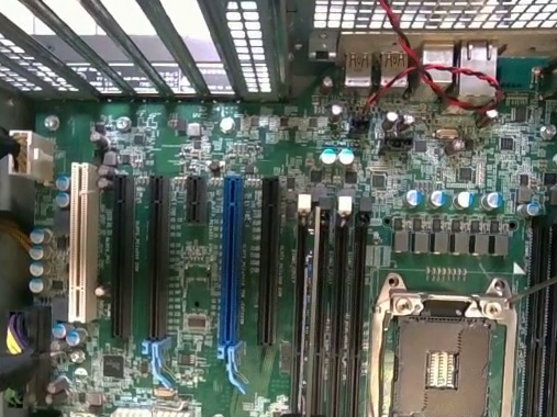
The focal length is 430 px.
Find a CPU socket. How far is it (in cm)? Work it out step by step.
Location: (447, 371)
Edge pixels: (370, 370), (514, 377)
Size in pixels = √((514 − 370)² + (377 − 370)²) = 144 px
Real size ≈ 7.8 cm
Distance from the camera = focal length × real size ÷ size in pixels = 430 × 7.8 ÷ 144 = 23.3 cm
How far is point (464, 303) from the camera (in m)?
0.23
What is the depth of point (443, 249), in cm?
22.8
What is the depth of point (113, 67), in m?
0.20
